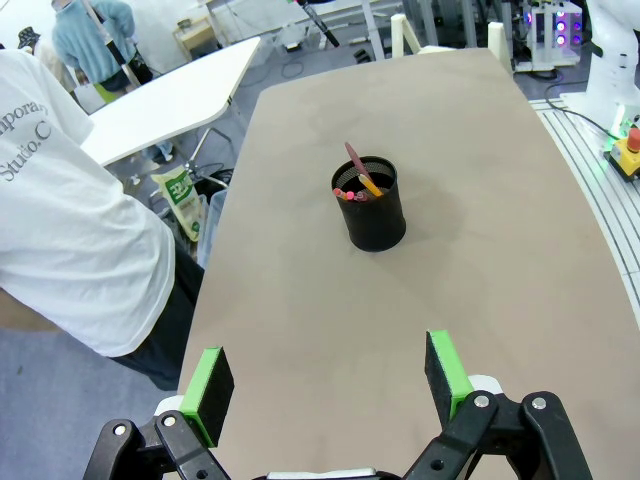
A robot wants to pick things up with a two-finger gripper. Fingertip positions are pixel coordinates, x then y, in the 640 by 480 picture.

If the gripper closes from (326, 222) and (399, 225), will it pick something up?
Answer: No

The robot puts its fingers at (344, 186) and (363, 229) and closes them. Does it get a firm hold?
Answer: Yes

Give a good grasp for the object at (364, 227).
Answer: [[330, 199], [402, 200]]

